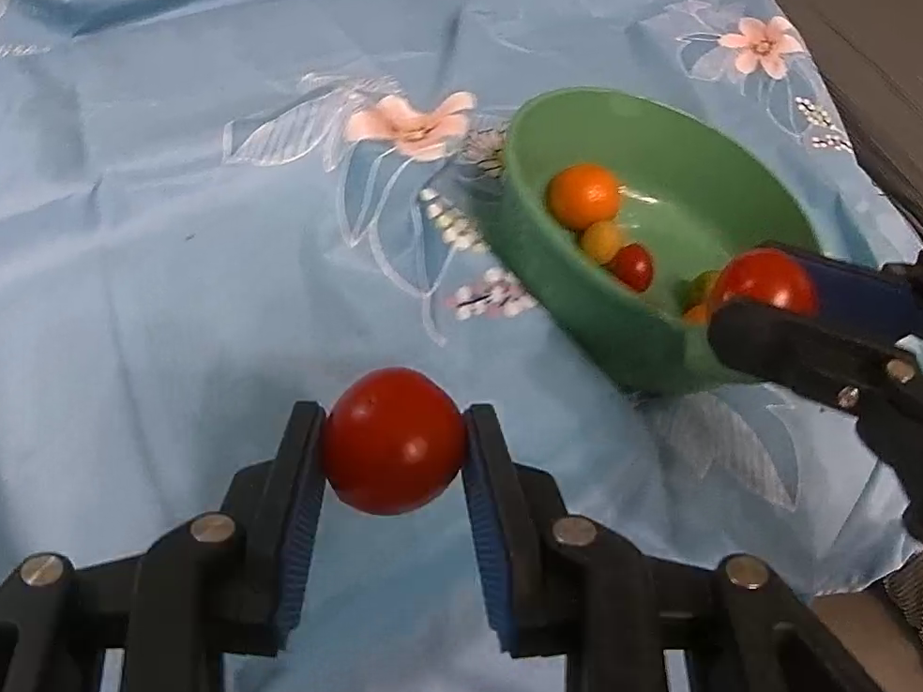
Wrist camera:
<question>If someone named the wrong side of the large orange @ (583,194) for the red tomato @ (396,435) from the camera's view, which side would a correction say: right or left?</question>
<answer>Left.</answer>
<question>If a robot sorting these two by position mixed up its rule and ordered them left-to-right instead of right-to-left, which comes first, the large orange @ (583,194) or the red tomato @ (396,435)?</question>
<answer>The red tomato.</answer>
<question>To crop the large orange @ (583,194) out of the photo while keeping the red tomato @ (396,435), which edge should you trim from: bottom or top?</question>
<answer>Top.</answer>
<question>Is the left half of the image free of the part of the blue flowered cloth @ (68,211)?</question>
<answer>No.</answer>
